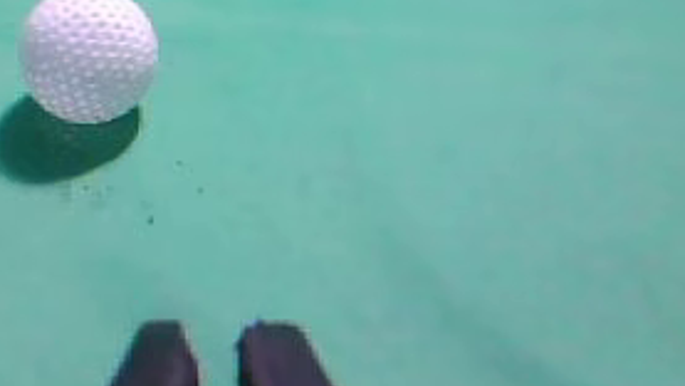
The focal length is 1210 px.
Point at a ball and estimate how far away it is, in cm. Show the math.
Pixel: (92, 50)
Opposite edges: (21, 54), (157, 54)
Size in pixels = 157 - 21 = 136 px
Physical size ~ 3.7 cm
Depth = focal length * physical size / size in pixels = 1210 * 3.7 / 136 = 32.9 cm
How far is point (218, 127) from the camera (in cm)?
34.8
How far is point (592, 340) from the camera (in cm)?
28.5
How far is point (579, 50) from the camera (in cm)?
37.5
